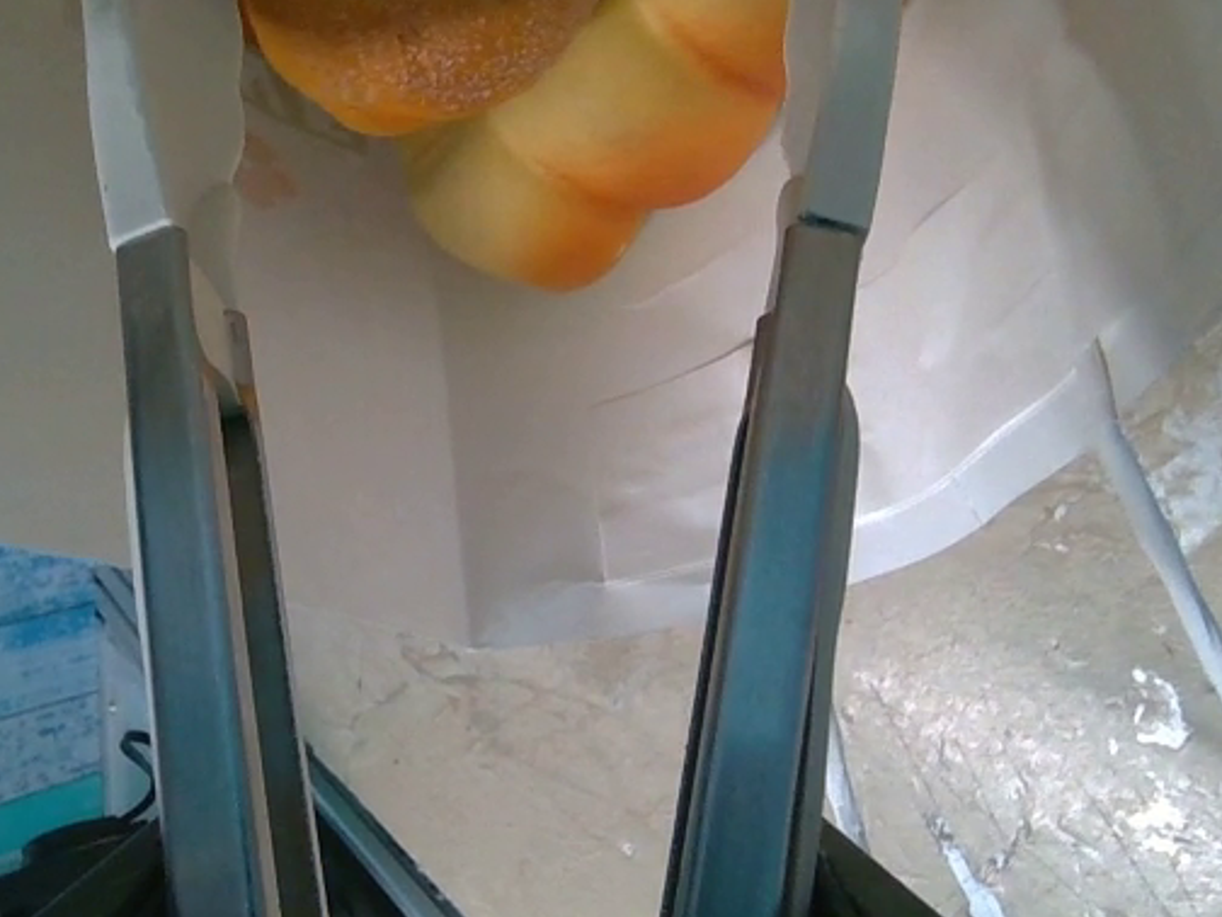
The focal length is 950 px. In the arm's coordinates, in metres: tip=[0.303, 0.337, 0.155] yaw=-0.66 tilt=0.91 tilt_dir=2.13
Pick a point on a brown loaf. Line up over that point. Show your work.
Brown loaf: pixel (403, 32)
Going straight down, the gripper lands at: (1071, 577)
Gap right in the image ≈ -0.044 m
Gap up in the image ≈ 0.088 m
Image right, in the arm's axes = (cos(yaw), sin(yaw)) = (cos(-0.66), sin(-0.66)) = (0.790, -0.613)
Image up, in the arm's axes = (-sin(yaw), cos(yaw)) = (0.613, 0.790)
Move = gap right × image right + gap up × image up = -0.044 × (0.790, -0.613) + 0.088 × (0.613, 0.790) = (0.019, 0.096) m
Goal = tip + move = (0.303, 0.337) + (0.019, 0.096) = (0.322, 0.433) m
Distance to move = √(0.019² + 0.096²) = 0.098 m
Lined up already (within 0.02 m)? 0.098 ≥ 0.02, so no
